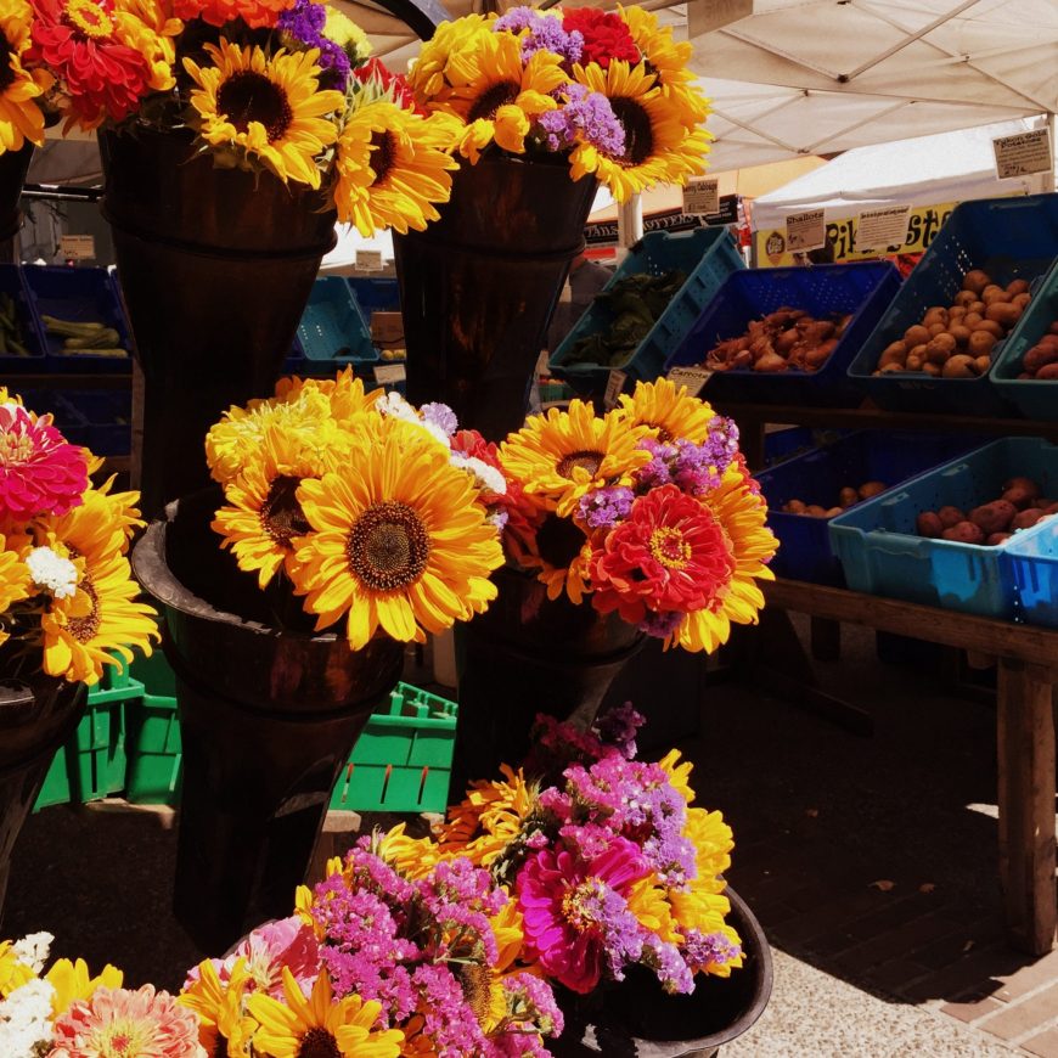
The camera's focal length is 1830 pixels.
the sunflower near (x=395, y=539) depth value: 117 cm.
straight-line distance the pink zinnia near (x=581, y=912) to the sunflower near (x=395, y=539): 27 cm.
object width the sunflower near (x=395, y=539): 14 cm.
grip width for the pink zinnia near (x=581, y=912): 10 cm.
